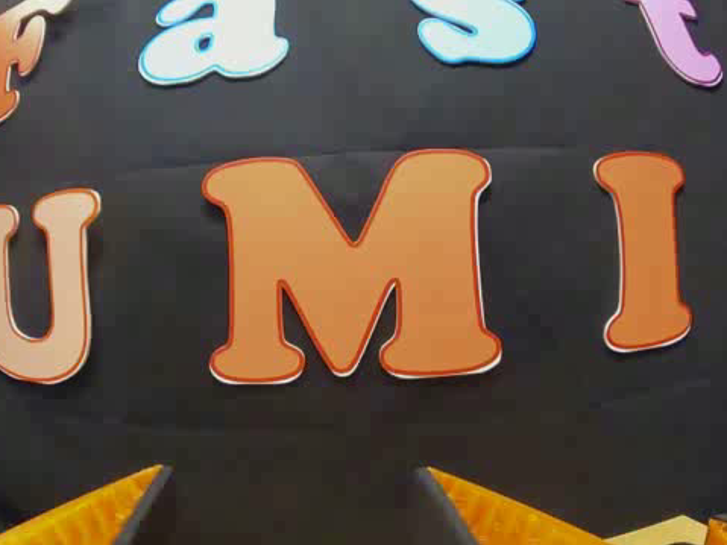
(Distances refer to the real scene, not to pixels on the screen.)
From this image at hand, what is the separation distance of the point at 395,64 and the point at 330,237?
31.5cm

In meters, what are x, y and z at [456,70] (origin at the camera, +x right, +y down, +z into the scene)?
(0.148, -0.342, 0.669)

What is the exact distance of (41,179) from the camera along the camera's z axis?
0.621 meters

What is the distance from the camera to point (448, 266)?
2.106 ft

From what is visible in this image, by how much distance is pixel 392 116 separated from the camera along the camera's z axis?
26.02 inches

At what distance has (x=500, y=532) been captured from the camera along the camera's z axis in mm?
108

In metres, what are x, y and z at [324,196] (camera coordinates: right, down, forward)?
(-0.052, -0.115, 0.641)

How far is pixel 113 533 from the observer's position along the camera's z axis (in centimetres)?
9.5

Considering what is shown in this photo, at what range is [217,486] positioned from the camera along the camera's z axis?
634 mm

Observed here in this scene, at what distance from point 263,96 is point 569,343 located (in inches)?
23.66

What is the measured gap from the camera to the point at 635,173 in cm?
63.7

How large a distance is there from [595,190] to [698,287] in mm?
237

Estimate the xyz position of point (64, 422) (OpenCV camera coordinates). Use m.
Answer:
(-0.450, 0.270, 0.612)

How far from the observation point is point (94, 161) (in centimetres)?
62.7

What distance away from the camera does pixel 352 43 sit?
0.663 m

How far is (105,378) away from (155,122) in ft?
1.437

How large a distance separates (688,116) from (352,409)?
0.737 metres

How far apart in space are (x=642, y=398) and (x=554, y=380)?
163 millimetres
